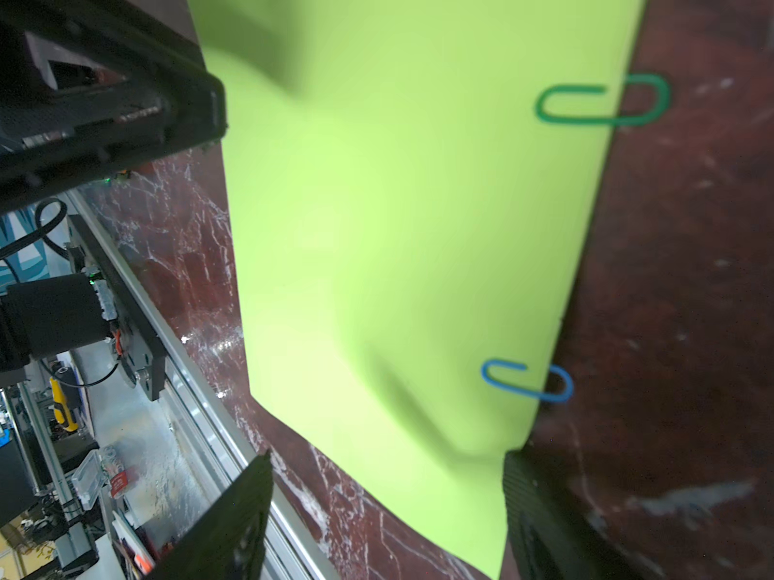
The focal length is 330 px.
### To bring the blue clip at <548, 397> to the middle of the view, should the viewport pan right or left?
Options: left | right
right

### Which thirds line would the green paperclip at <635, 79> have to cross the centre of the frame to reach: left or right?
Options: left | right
left

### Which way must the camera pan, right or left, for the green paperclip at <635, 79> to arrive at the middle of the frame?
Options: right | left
right

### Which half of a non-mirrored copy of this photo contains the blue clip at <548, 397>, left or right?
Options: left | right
right

